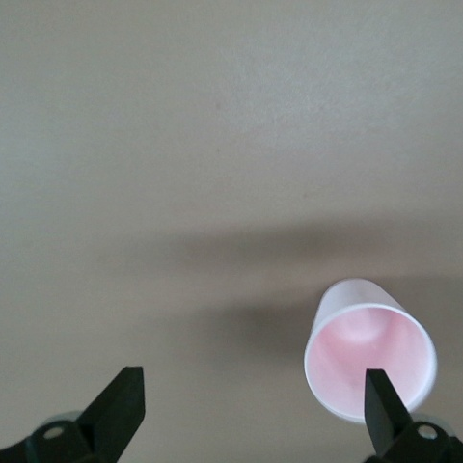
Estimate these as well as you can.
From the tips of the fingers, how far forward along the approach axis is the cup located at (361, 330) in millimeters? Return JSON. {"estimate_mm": 109}
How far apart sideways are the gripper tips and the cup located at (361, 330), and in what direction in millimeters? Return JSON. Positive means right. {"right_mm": 70}
